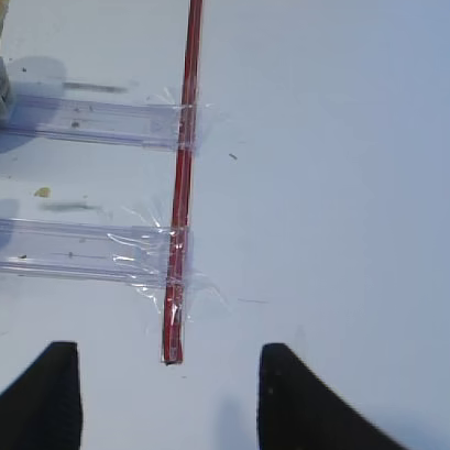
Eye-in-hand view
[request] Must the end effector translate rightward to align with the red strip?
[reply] yes
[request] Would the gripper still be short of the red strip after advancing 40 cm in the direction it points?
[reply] no
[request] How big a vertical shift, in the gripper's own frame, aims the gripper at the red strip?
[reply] up 0.6 cm
